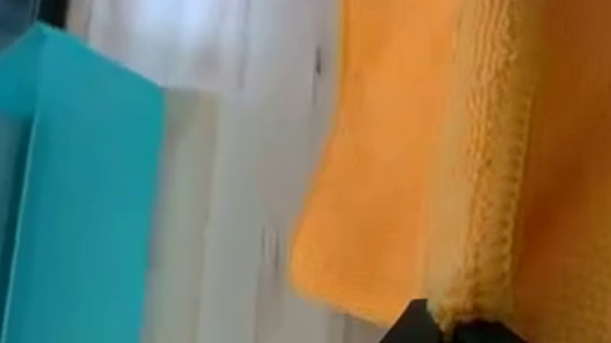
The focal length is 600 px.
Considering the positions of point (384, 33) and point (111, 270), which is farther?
point (111, 270)

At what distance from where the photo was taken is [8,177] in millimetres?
462

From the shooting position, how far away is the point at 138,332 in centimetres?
32.9

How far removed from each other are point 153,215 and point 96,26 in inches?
6.80

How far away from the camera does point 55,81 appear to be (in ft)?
1.048

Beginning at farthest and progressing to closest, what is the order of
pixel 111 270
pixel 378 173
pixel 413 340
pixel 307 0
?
1. pixel 111 270
2. pixel 307 0
3. pixel 378 173
4. pixel 413 340

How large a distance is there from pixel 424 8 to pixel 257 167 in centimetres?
10.7

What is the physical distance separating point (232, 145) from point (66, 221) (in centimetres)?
9.2

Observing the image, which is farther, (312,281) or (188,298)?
(188,298)

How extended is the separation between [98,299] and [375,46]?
19.6 centimetres

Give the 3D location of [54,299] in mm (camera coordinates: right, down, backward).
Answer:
(-121, 63, -302)

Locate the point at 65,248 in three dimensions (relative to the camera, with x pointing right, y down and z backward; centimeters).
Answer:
(-11.8, 3.9, -31.0)

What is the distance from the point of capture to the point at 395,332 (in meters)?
0.087

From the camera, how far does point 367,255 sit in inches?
8.06

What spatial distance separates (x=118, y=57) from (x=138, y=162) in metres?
0.101

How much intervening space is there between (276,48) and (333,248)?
11.0 centimetres

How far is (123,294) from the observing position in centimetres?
32.7

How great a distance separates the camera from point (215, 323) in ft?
0.922

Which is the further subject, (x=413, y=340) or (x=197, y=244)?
(x=197, y=244)

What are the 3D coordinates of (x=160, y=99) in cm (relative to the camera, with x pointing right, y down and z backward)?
(-8.1, -4.0, -35.8)

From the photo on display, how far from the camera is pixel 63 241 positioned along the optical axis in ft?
1.015

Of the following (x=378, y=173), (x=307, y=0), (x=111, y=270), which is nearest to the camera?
(x=378, y=173)

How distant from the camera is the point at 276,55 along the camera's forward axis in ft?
0.932
